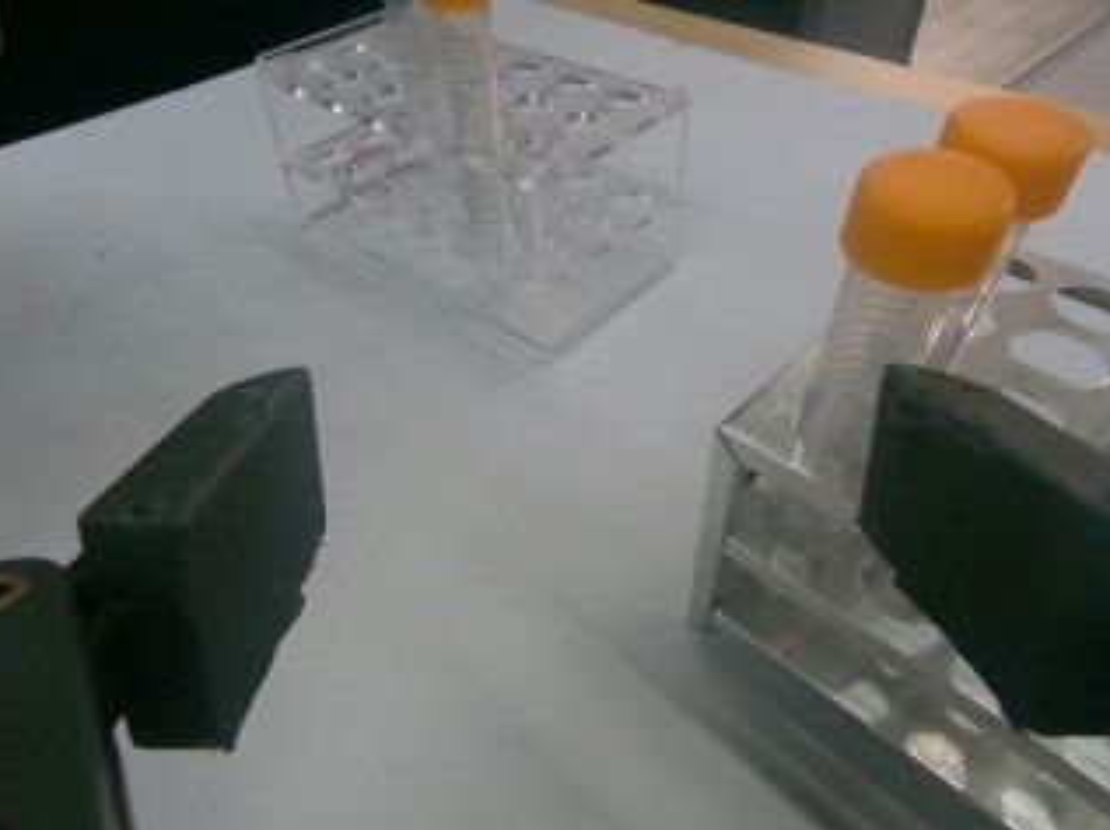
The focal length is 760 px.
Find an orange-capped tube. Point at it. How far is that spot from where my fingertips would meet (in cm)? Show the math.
Where the fingertips would meet: pixel (598, 464), depth ≈ 11.2 cm
Orange-capped tube: pixel (933, 201), depth ≈ 10.2 cm
Ahead = object depth − fingertip depth = 10.2 − 11.2 = -1.0 cm
Right of the fingertips ≈ 4.4 cm
Down from the fingertips ≈ -3.6 cm
Total distance = √(ahead² + right² + down²) = √((-1.0)² + 4.4² + (-3.6)²) = 5.8 cm
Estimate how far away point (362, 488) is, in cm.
23.9
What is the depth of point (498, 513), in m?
0.229
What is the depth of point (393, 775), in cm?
17.7
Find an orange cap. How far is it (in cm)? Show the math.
Location: (1017, 131)
Edge pixels: (974, 98), (1068, 188)
Apparent size = √((1068 − 974)² + (188 − 98)²) = 130 px
Actual size ≈ 2.0 cm
Depth = focal length × actual size / apparent size = 760 × 2.0 / 130 = 11.7 cm
